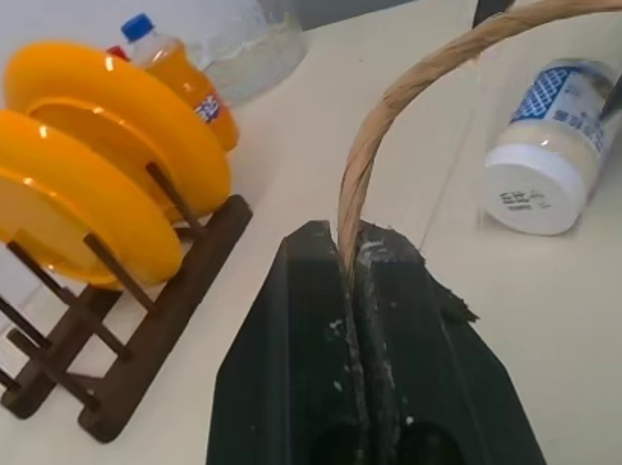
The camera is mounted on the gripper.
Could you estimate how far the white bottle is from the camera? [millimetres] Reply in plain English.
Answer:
That's 301 mm.
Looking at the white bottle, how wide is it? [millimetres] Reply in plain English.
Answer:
51 mm or so.
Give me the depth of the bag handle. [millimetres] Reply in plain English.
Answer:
About 85 mm.
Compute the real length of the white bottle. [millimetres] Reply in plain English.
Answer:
Best guess, 106 mm.
